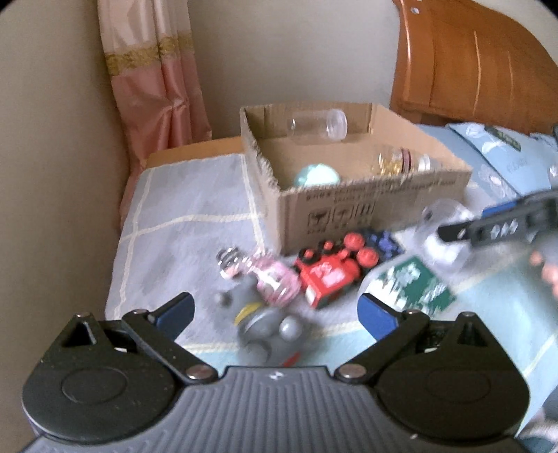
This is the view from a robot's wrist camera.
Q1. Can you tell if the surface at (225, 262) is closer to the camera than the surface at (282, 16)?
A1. yep

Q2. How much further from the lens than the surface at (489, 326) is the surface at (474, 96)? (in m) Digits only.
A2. 0.494

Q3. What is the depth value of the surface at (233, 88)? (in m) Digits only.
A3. 0.809

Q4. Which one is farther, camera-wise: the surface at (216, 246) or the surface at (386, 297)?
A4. surface at (216, 246)

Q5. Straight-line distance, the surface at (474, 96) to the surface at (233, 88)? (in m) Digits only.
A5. 0.924

